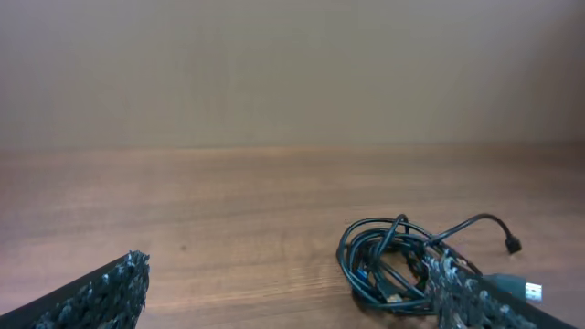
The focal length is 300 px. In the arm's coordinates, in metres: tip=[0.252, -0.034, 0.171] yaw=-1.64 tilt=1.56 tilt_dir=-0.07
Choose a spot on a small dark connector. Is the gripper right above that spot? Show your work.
Small dark connector: at (513, 241)
Spot straight below the gripper: below the image
Gap right in the image ~ 0.286 m
Gap up in the image ~ 0.217 m
Image right, in the arm's axes = (cos(yaw), sin(yaw)) = (cos(-1.64), sin(-1.64)) = (-0.069, -0.998)
Image up, in the arm's axes = (-sin(yaw), cos(yaw)) = (0.998, -0.069)
Move = gap right * image right + gap up * image up = 0.286 * (-0.069, -0.998) + 0.217 * (0.998, -0.069) = (0.197, -0.300) m
Target = tip + move = (0.252, -0.034) + (0.197, -0.300) = (0.449, -0.334) m
Distance to move = sqrt(0.197**2 + (-0.300)**2) = 0.359 m
Lined up (within 0.02 m)? 0.359 >= 0.02, so no
